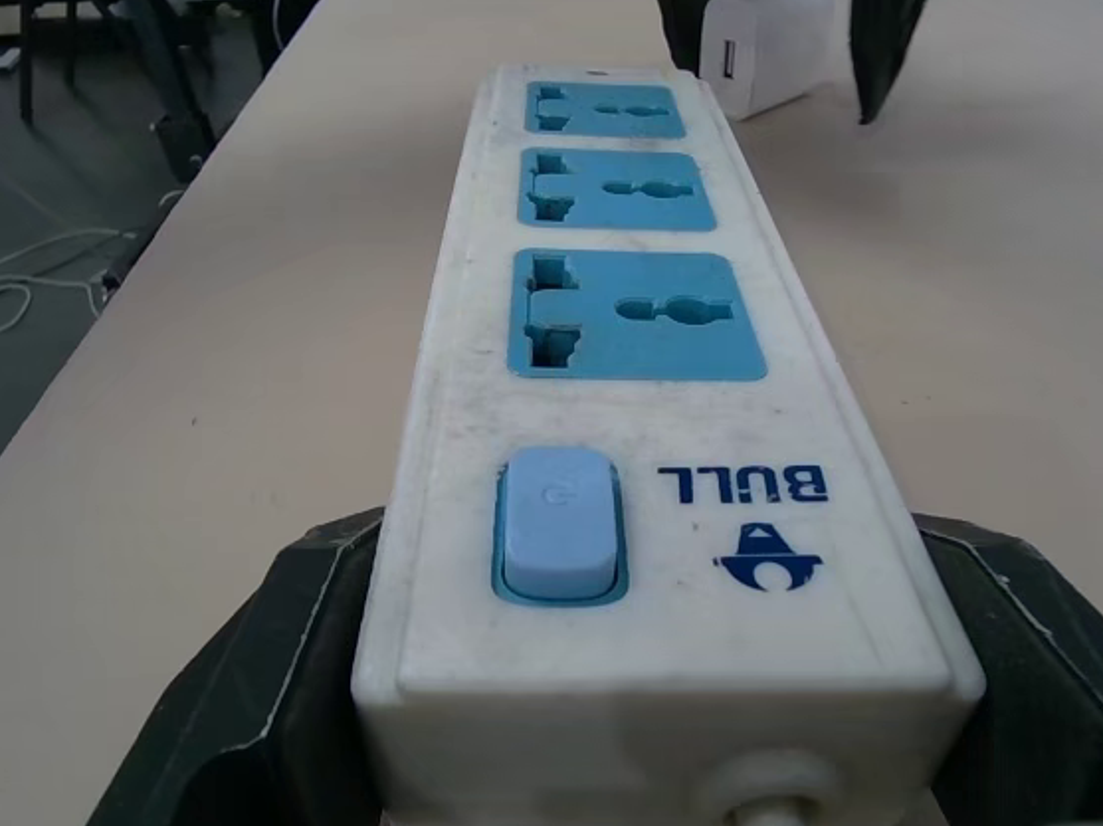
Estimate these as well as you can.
Question: Would shifting the blue switch to the left, in the camera's view, reduce its clearance from the white charger?
Answer: no

Question: After exchanging the two side halves of this picture, would the left half contain the white charger?
Answer: yes

Question: Suppose you list the objects from nearest to farthest relative to the camera. Is the blue switch listed earlier than the white charger?
Answer: yes

Question: If the camera's view of one object were obstructed by the other after lining them up, which would be getting obstructed, the power strip or the white charger?
Answer: the white charger

